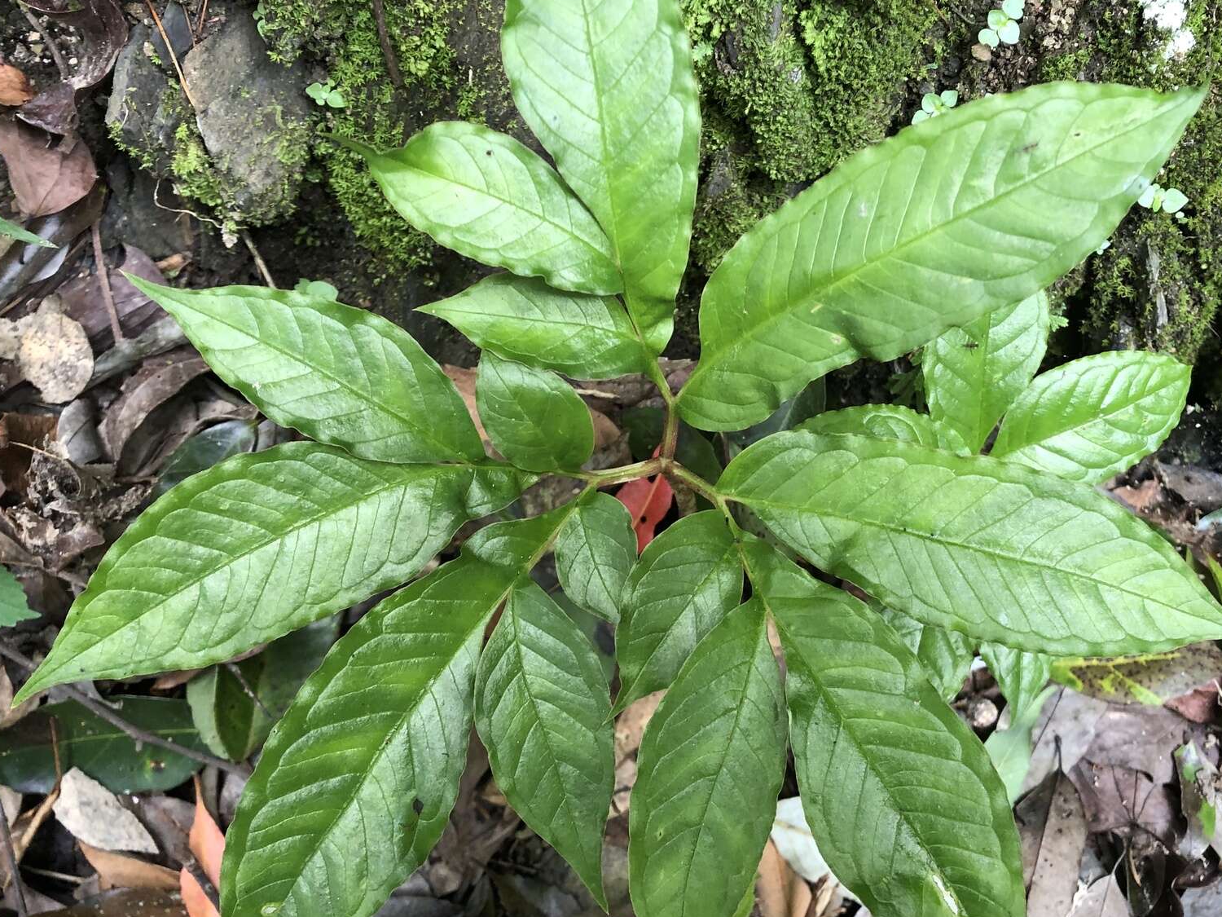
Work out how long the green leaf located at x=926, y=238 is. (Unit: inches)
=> 5 in
